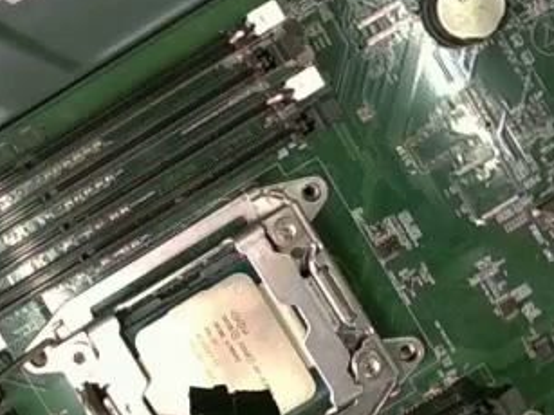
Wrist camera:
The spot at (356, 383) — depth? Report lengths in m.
It's 0.216 metres away.
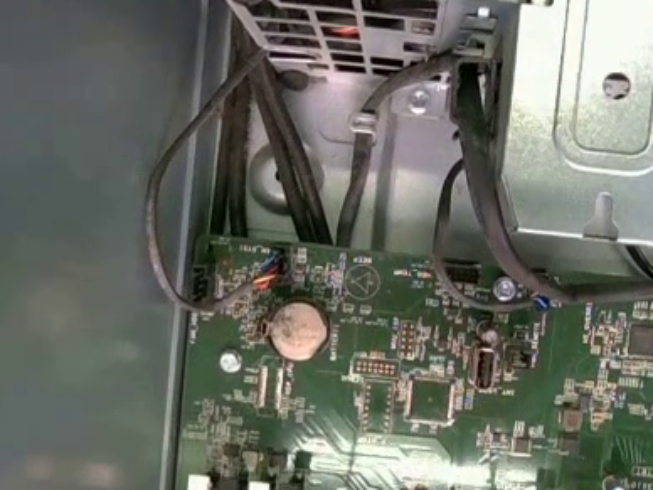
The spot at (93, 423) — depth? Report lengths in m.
It's 0.183 metres away.
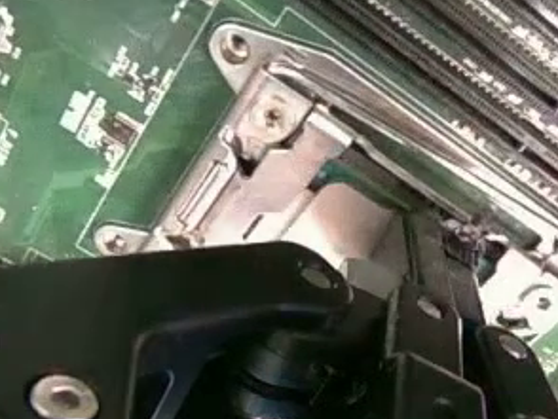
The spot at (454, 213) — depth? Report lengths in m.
It's 0.154 metres away.
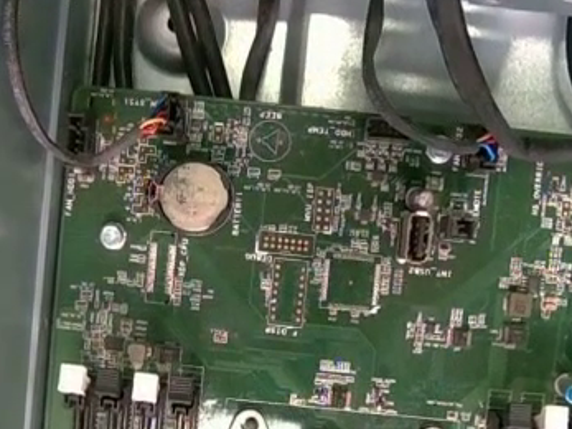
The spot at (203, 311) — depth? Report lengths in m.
It's 0.196 metres away.
